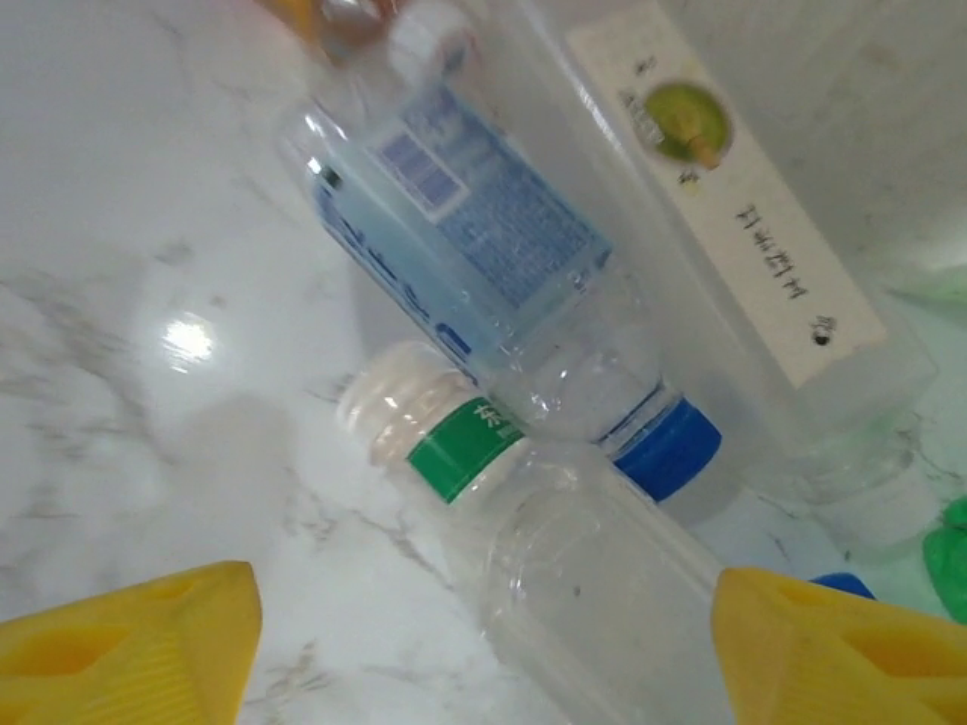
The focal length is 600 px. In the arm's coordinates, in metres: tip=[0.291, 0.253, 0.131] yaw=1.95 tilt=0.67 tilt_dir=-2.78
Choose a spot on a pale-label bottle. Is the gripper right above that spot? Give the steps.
Pale-label bottle: pixel (742, 227)
Going straight down, the gripper lands at: (483, 563)
Error right in the picture ≈ 0.072 m
Error up in the picture ≈ 0.091 m
Picture right, in the arm's axes = (cos(yaw), sin(yaw)) = (cos(1.95), sin(1.95)) = (-0.370, 0.929)
Picture up, in the arm's axes = (-sin(yaw), cos(yaw)) = (-0.929, -0.370)
Move = error right × picture right + error up × picture up = 0.072 × (-0.370, 0.929) + 0.091 × (-0.929, -0.370) = (-0.111, 0.033) m
Target = tip + move = (0.291, 0.253) + (-0.111, 0.033) = (0.180, 0.286) m
Distance to move = √((-0.111)² + 0.033²) = 0.116 m
Lined up (within 0.02 m)? 0.116 ≥ 0.02, so no
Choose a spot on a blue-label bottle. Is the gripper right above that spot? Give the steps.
Blue-label bottle: pixel (469, 227)
Going straight down, the gripper lands at: (483, 563)
Error right in the picture ≈ -0.005 m
Error up in the picture ≈ 0.090 m
Picture right, in the arm's axes = (cos(yaw), sin(yaw)) = (cos(1.95), sin(1.95)) = (-0.370, 0.929)
Picture up, in the arm's axes = (-sin(yaw), cos(yaw)) = (-0.929, -0.370)
Move = error right × picture right + error up × picture up = -0.005 × (-0.370, 0.929) + 0.090 × (-0.929, -0.370) = (-0.082, -0.038) m
Target = tip + move = (0.291, 0.253) + (-0.082, -0.038) = (0.209, 0.215) m
Distance to move = √((-0.082)² + (-0.038)²) = 0.090 m
Lined up (within 0.02 m)? 0.090 ≥ 0.02, so no
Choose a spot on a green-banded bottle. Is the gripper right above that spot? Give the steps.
Green-banded bottle: pixel (531, 515)
Going straight down, the gripper lands at: (483, 563)
Error right in the picture ≈ 0.012 m
Error up in the picture ≈ 0.012 m
Picture right, in the arm's axes = (cos(yaw), sin(yaw)) = (cos(1.95), sin(1.95)) = (-0.370, 0.929)
Picture up, in the arm's axes = (-sin(yaw), cos(yaw)) = (-0.929, -0.370)
Move = error right × picture right + error up × picture up = 0.012 × (-0.370, 0.929) + 0.012 × (-0.929, -0.370) = (-0.016, 0.007) m
Target = tip + move = (0.291, 0.253) + (-0.016, 0.007) = (0.275, 0.260) m
Distance to move = √((-0.016)² + 0.007²) = 0.017 m
Lined up (within 0.02 m)? 0.017 < 0.02, so yes
